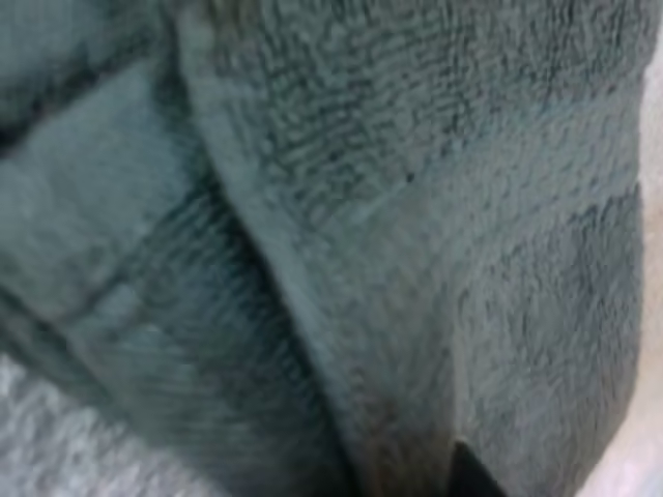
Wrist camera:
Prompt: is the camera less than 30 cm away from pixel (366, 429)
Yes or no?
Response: Yes

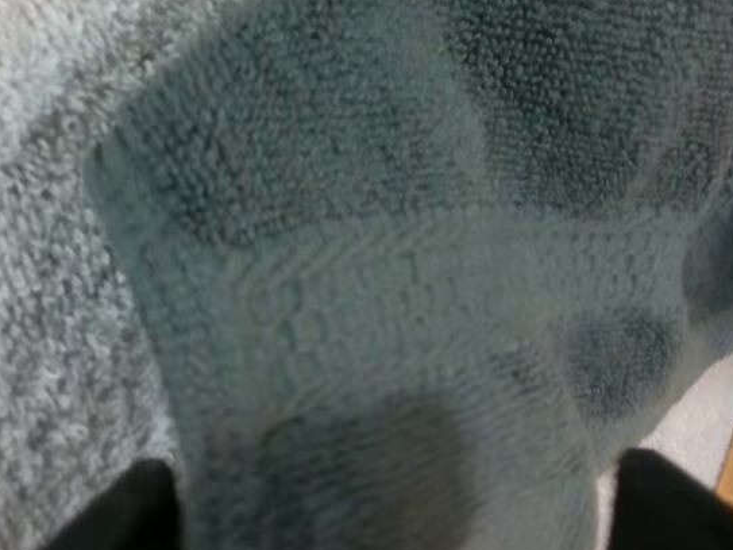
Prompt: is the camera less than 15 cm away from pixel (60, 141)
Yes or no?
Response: Yes

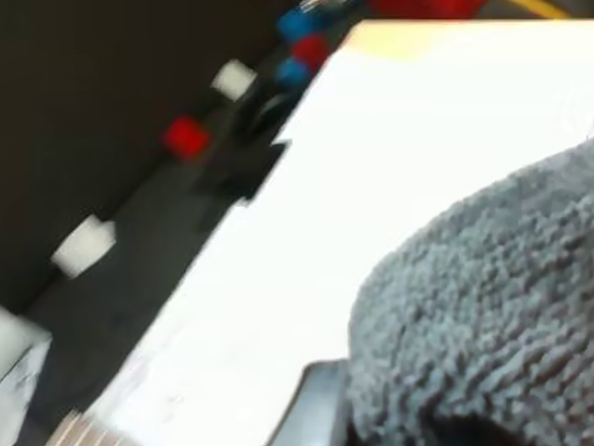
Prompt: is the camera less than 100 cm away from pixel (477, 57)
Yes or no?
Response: Yes

